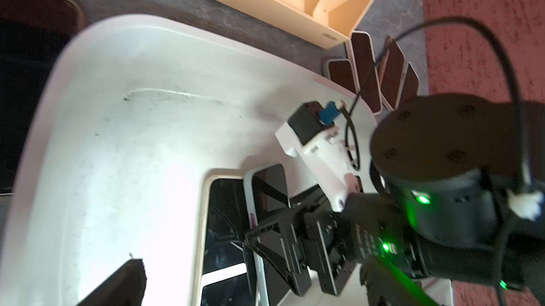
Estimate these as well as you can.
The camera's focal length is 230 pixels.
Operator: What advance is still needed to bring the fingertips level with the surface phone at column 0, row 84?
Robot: I'd say 10.1 centimeters.
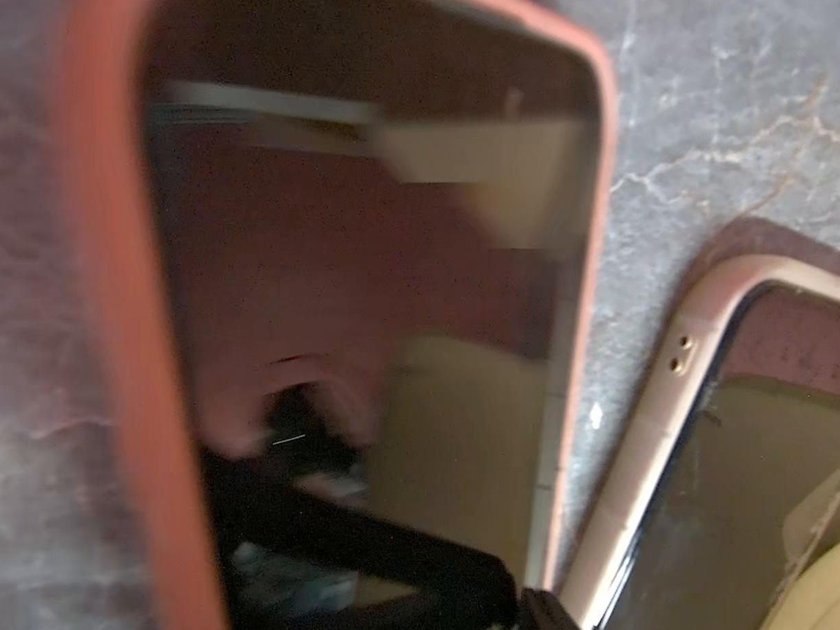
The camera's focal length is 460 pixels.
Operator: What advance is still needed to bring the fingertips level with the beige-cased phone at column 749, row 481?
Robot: I'd say 2.6 centimeters.
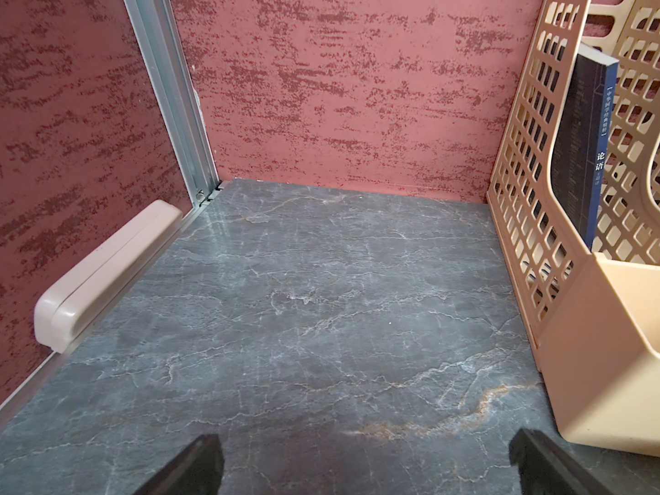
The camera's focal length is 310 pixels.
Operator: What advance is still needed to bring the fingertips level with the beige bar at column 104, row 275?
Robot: I'd say 18.0 centimeters.
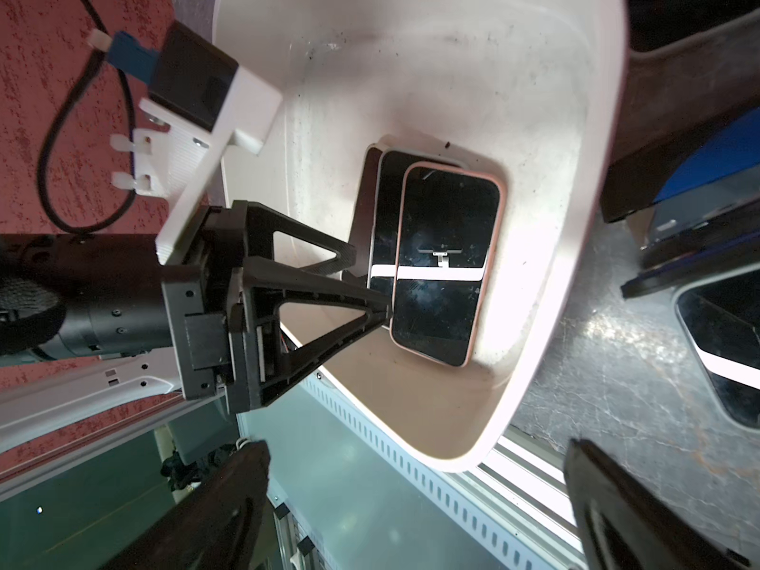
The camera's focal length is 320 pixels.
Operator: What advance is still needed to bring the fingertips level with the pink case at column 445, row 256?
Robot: I'd say 16.0 centimeters.
